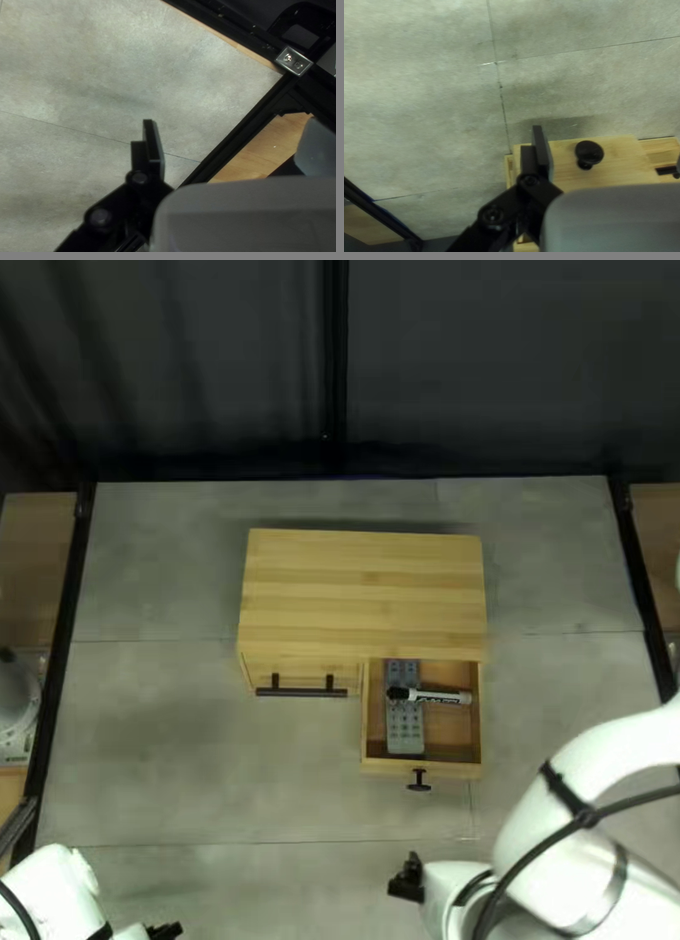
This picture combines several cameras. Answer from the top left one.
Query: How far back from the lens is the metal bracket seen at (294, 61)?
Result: approx. 286 millimetres
